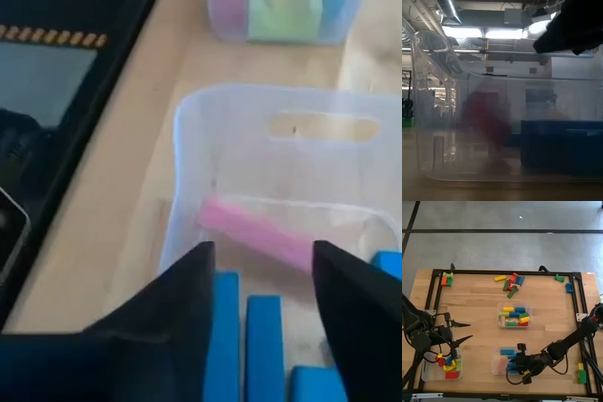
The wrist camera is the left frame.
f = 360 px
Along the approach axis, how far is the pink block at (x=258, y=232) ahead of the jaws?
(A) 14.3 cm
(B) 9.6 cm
B
